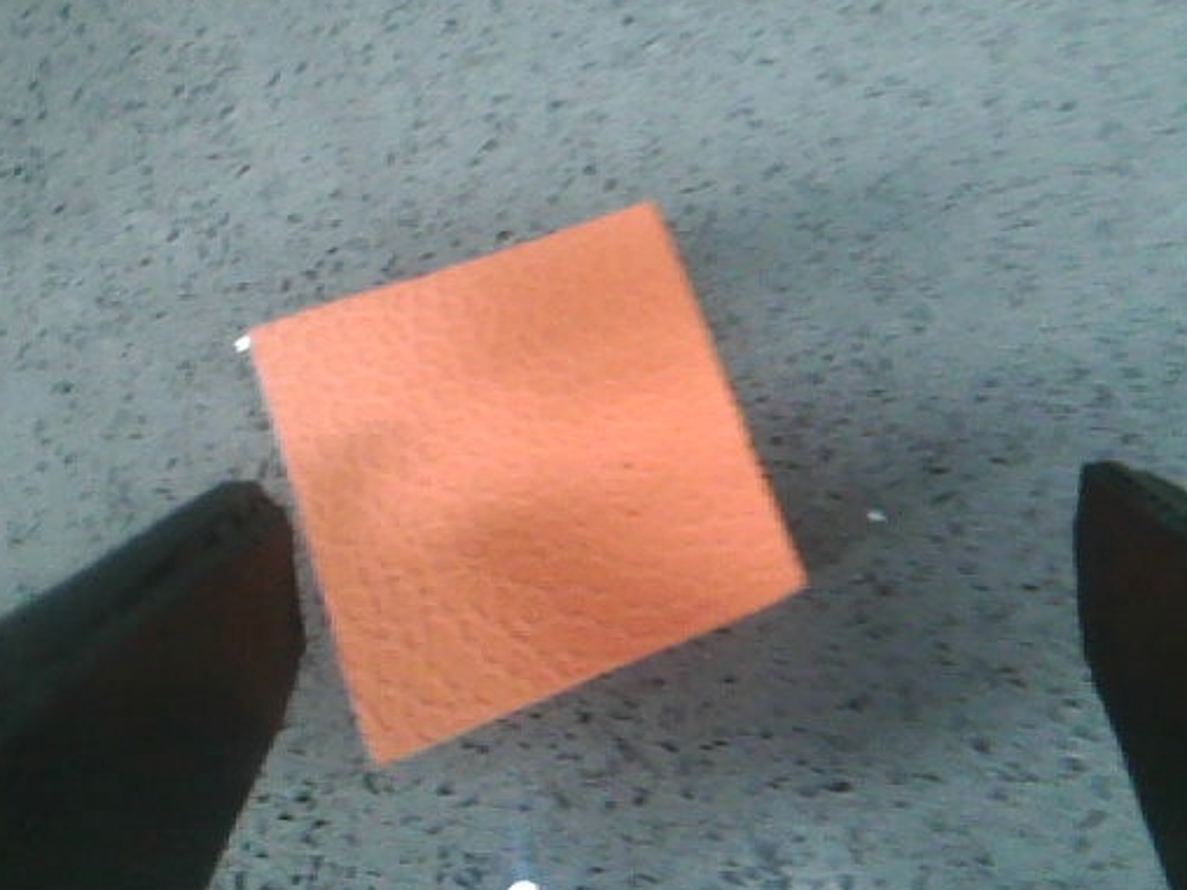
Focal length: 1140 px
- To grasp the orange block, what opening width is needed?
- approximately 5.8 cm
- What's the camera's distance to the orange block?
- approximately 15.2 cm
